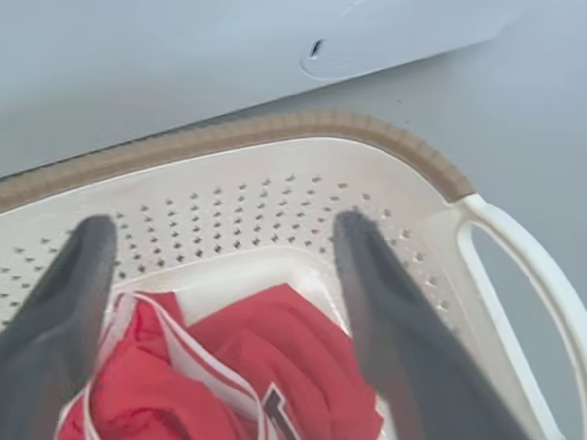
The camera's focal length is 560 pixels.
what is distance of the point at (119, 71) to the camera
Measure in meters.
Estimated at 0.275 meters.
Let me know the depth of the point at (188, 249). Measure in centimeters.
33.3 centimeters or so.
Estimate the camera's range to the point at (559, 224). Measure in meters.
I'd estimate 0.424 meters.
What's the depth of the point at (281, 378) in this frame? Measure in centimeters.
It's roughly 31.2 centimeters from the lens.
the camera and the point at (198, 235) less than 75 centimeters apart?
yes
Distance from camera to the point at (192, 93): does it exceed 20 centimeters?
yes
